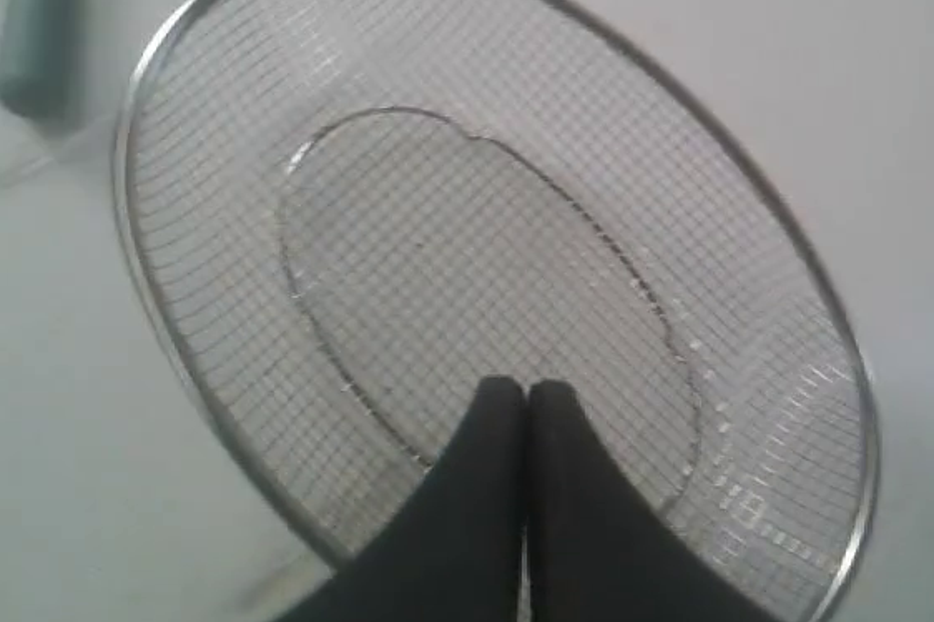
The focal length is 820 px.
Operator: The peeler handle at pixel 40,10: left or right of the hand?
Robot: left
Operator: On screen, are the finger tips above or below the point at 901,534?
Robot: above
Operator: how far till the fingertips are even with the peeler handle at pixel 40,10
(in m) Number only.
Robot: 0.236
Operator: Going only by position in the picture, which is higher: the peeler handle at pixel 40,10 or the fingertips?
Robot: the peeler handle at pixel 40,10
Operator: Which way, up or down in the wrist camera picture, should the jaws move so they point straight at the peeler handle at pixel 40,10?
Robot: up
